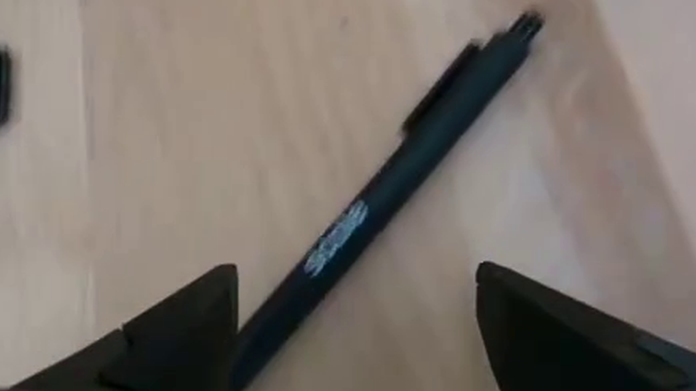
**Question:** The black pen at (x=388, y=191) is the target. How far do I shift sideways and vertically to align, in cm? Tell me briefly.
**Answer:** Shift 0.7 cm to the right and 1.6 cm up.

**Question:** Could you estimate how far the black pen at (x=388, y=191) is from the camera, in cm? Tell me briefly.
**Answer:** Roughly 11.6 cm.

